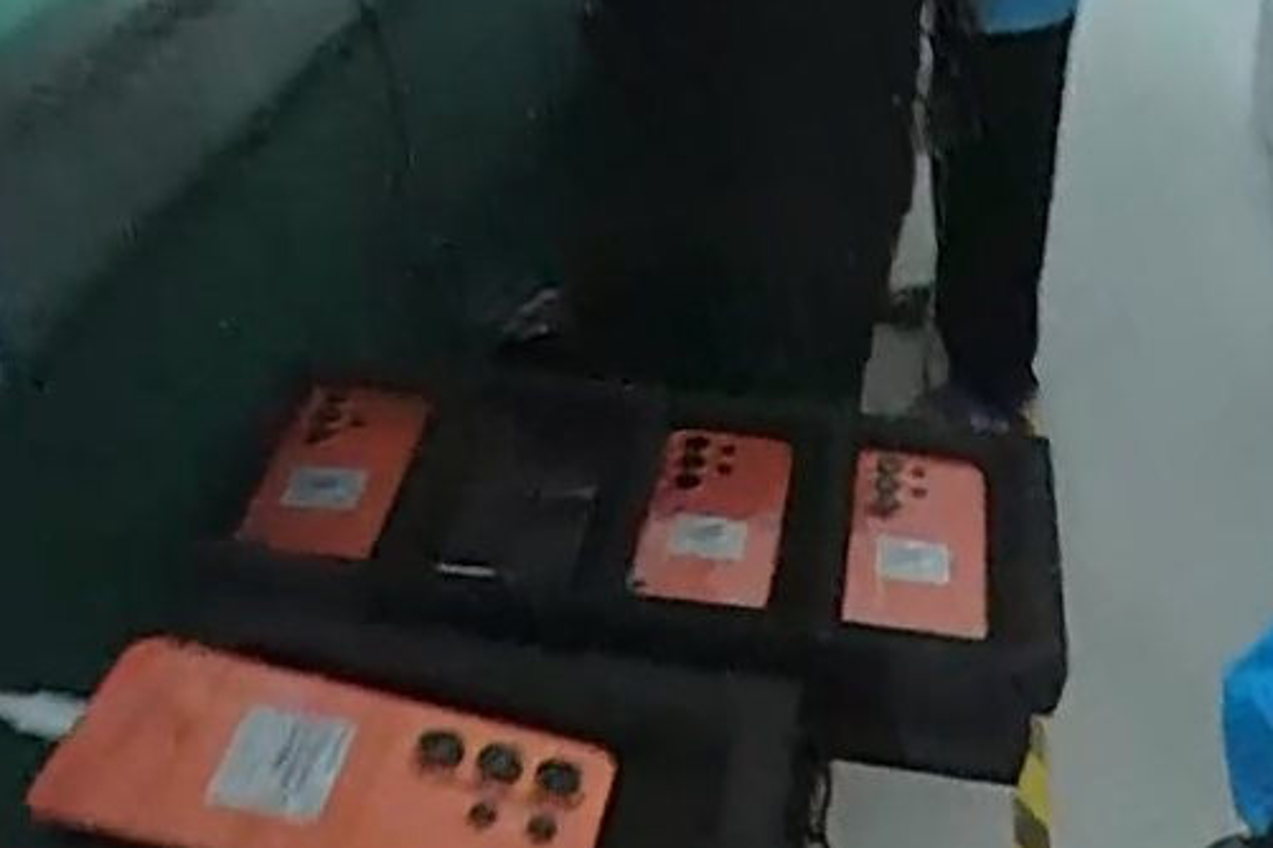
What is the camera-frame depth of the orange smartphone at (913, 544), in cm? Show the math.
Edges: (913, 453), (913, 632)
Actual span parallel to the image plane: about 10.3 cm
Apparent span = 632 - 453 = 179 px
Focal length: about 1530 px
Distance = focal length * actual span / apparent span = 1530 * 10.3 / 179 = 88.0 cm
